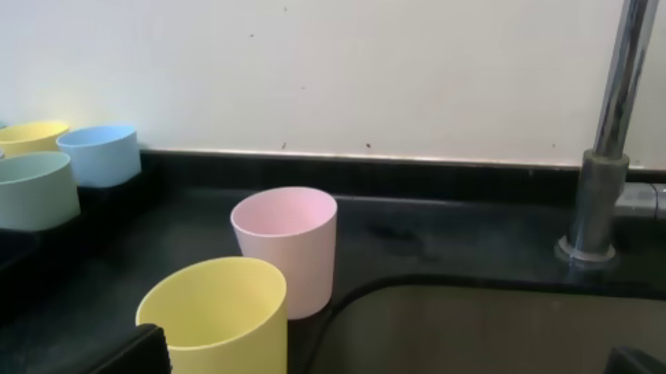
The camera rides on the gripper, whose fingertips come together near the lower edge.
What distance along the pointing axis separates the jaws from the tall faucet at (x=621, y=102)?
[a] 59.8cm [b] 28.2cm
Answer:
b
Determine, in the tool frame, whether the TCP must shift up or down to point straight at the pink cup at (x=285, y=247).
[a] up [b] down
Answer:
b
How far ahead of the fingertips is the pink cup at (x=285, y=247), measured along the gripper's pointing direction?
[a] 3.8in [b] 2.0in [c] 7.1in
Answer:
c
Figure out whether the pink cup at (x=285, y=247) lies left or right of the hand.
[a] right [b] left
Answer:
b
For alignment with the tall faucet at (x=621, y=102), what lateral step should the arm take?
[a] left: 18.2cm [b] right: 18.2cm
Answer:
b
